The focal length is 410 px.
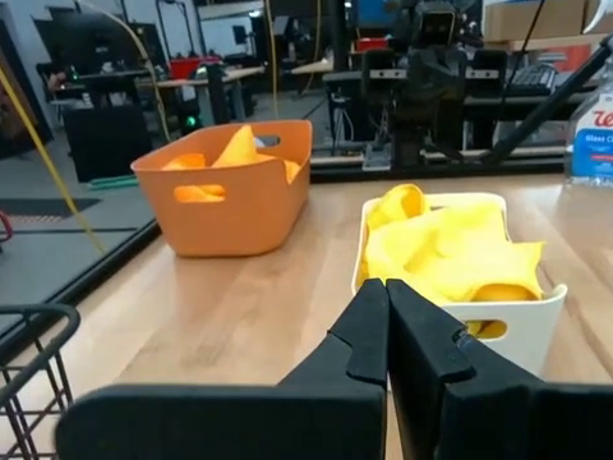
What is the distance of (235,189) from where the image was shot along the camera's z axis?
0.47 metres

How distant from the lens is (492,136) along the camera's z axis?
1.02 metres

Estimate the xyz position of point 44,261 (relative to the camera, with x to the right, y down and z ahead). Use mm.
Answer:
(-1630, 197, 2729)

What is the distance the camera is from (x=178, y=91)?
4.67 metres

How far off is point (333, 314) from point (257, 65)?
5.05 meters

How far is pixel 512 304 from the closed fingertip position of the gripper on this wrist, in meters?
0.17

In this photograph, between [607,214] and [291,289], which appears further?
[607,214]

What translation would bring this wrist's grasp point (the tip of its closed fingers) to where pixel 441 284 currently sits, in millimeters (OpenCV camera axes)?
(68, 16, 158)

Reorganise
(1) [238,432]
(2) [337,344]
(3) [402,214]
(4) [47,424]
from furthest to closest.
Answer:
(3) [402,214]
(4) [47,424]
(2) [337,344]
(1) [238,432]

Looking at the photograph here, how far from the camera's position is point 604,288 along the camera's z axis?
1.186ft

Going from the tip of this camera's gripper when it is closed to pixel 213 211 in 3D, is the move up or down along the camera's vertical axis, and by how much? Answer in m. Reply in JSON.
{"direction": "up", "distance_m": 0.041}

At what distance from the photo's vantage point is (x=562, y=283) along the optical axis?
0.38 metres

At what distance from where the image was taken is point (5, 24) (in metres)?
4.83

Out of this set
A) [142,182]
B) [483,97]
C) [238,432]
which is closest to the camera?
[238,432]

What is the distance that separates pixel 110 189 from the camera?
4.07m

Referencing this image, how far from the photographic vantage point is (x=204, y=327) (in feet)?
1.29

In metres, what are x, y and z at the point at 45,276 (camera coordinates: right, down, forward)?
(-1.507, 0.272, 2.533)

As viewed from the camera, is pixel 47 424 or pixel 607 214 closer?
pixel 47 424

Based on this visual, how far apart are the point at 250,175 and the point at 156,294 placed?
0.16 m

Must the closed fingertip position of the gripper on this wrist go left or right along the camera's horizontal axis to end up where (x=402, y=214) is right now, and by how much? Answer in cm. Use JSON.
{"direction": "right", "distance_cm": 7.4}

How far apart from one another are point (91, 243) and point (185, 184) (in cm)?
276.6

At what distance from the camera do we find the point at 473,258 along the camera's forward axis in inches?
11.52

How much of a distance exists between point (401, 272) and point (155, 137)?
4.74 metres

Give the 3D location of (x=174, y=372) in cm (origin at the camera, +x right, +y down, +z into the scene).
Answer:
(-10.5, 11.4, 34.0)

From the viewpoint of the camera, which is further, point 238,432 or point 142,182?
point 142,182

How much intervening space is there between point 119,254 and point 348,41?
982 millimetres
